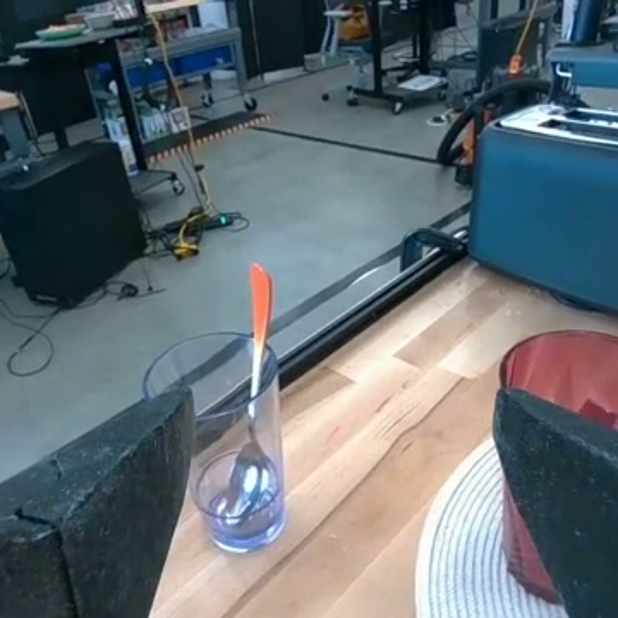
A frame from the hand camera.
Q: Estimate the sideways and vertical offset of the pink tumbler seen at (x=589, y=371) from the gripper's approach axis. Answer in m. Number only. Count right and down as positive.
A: [0.161, 0.086]
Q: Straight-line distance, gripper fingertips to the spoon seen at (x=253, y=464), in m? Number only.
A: 0.265
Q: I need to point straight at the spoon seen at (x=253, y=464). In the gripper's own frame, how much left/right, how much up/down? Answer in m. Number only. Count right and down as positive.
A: [-0.038, 0.159]
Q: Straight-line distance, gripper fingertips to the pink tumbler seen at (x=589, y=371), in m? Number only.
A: 0.269
